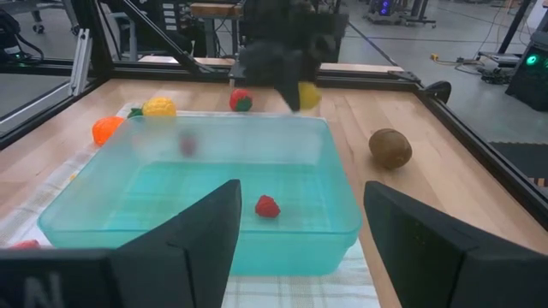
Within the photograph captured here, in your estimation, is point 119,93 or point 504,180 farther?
point 119,93

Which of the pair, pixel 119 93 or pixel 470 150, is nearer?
pixel 470 150

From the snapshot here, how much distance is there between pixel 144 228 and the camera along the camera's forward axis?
0.29 meters

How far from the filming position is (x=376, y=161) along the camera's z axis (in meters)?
0.41

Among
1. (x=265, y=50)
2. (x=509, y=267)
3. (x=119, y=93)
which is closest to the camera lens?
(x=509, y=267)

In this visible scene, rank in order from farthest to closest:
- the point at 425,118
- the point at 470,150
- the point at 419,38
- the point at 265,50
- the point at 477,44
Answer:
1. the point at 419,38
2. the point at 477,44
3. the point at 425,118
4. the point at 470,150
5. the point at 265,50

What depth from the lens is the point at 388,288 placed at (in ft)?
0.82

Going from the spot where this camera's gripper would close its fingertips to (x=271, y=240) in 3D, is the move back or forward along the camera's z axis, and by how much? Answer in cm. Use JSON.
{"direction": "forward", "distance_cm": 10.9}

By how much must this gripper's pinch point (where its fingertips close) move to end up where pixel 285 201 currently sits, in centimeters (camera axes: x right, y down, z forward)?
(0.5, 3.9, 22.5)

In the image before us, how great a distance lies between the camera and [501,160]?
15.45 inches

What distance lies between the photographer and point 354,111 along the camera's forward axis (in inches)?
21.64

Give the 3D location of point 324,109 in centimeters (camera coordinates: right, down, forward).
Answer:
(10.3, -8.9, 55.6)

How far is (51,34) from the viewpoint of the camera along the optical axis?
11.935 feet

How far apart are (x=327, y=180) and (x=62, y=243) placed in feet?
0.87

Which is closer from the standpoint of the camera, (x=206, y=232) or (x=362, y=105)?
(x=206, y=232)

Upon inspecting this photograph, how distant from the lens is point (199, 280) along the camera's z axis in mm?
69

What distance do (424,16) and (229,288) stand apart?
20.735ft

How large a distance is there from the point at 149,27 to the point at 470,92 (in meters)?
3.42

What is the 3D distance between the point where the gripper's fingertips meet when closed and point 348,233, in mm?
122

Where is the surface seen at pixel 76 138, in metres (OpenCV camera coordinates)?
(-0.311, -0.025, 0.437)

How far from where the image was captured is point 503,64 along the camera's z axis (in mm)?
3364

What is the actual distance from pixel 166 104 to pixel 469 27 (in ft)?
18.90

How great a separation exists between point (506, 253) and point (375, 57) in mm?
4046

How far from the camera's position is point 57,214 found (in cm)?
22.4

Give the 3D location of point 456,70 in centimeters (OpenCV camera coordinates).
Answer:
(238.5, -107.5, 356.0)

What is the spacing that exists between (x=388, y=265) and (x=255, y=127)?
0.30 m

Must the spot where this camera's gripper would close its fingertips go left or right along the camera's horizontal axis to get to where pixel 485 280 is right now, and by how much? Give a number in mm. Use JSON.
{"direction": "right", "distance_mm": 30}
